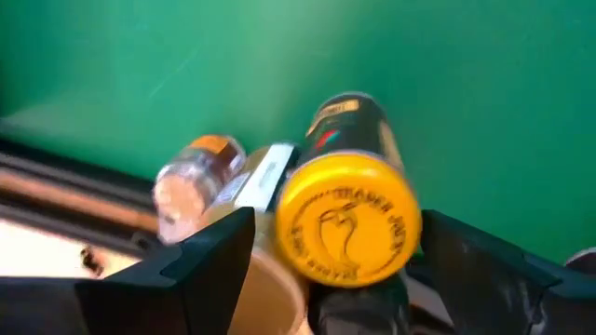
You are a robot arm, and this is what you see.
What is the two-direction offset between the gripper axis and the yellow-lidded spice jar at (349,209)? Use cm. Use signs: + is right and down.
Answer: [0.5, -1.1]
